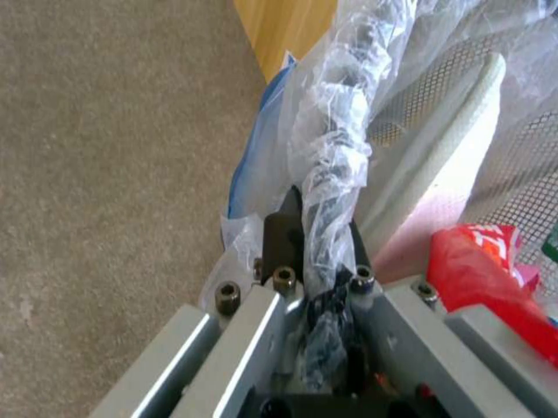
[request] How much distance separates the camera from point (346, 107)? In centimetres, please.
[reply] 10.3 cm
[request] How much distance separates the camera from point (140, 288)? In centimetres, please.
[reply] 36.7 cm
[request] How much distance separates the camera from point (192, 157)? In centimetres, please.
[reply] 44.4 cm
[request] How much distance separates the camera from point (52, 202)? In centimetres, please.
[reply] 35.9 cm
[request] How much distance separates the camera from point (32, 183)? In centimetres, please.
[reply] 35.7 cm
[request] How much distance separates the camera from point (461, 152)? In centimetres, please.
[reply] 13.1 cm
